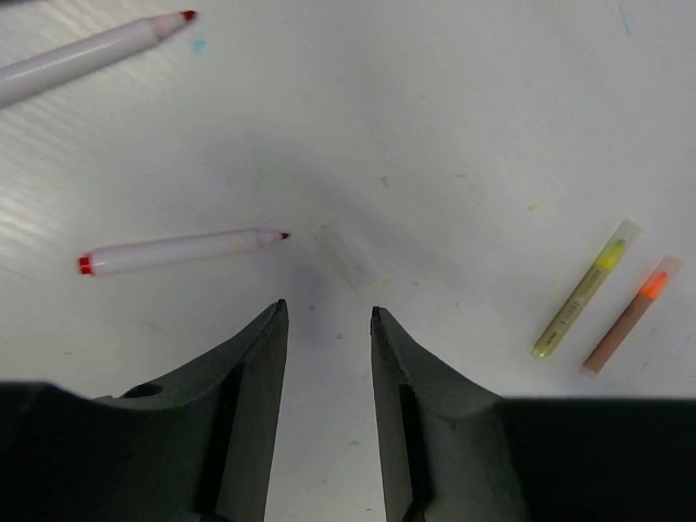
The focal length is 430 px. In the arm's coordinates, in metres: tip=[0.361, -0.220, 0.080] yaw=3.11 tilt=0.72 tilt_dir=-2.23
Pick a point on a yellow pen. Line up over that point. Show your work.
Yellow pen: at (626, 233)
Where the gripper would land: (271, 260)
Offset right in the picture ≈ 0.266 m
Offset up in the picture ≈ -0.012 m (as if seen from straight overhead; perspective puts the point's pixel above the landing spot)
Picture right, in the arm's axes = (cos(yaw), sin(yaw)) = (cos(3.11), sin(3.11)) = (-1.000, 0.032)
Picture up, in the arm's axes = (-sin(yaw), cos(yaw)) = (-0.032, -1.000)
Move = offset right × picture right + offset up × picture up = 0.266 × (-1.000, 0.032) + (-0.012) × (-0.032, -1.000) = (-0.266, 0.021) m
Goal = tip + move = (0.361, -0.220) + (-0.266, 0.021) = (0.095, -0.199) m
Distance to move = √((-0.266)² + 0.021²) = 0.267 m
Already lined up (within 0.02 m)? 0.267 ≥ 0.02, so no
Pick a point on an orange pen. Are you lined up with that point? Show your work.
Orange pen: at (670, 265)
Where the gripper would land: (271, 260)
Offset right in the picture ≈ 0.337 m
Offset up in the picture ≈ -0.046 m
Picture right, in the arm's axes = (cos(yaw), sin(yaw)) = (cos(3.11), sin(3.11)) = (-1.000, 0.032)
Picture up, in the arm's axes = (-sin(yaw), cos(yaw)) = (-0.032, -1.000)
Move = offset right × picture right + offset up × picture up = 0.337 × (-1.000, 0.032) + (-0.046) × (-0.032, -1.000) = (-0.336, 0.057) m
Goal = tip + move = (0.361, -0.220) + (-0.336, 0.057) = (0.025, -0.163) m
Distance to move = √((-0.336)² + 0.057²) = 0.341 m
Lined up (within 0.02 m)? 0.341 ≥ 0.02, so no
